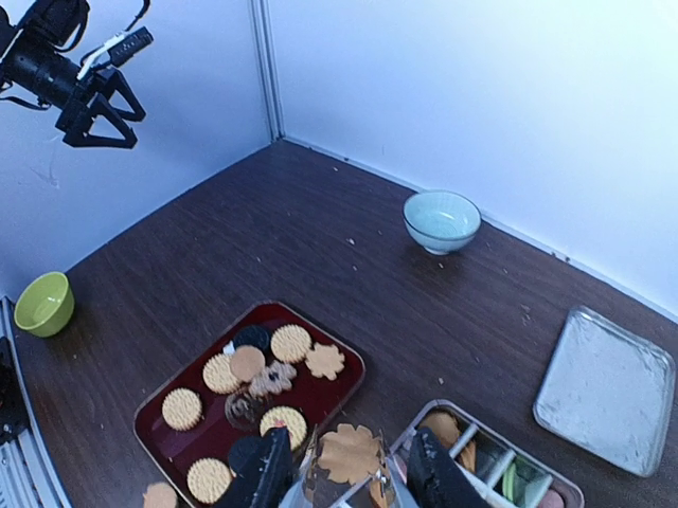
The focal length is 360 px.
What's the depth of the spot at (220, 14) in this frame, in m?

About 0.592 m.

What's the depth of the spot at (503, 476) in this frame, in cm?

About 25.5 cm.

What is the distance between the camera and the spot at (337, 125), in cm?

About 72.4 cm.

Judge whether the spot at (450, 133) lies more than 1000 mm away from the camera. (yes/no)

No.

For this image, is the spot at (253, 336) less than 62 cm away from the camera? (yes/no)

Yes.

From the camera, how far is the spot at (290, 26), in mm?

About 644 mm.

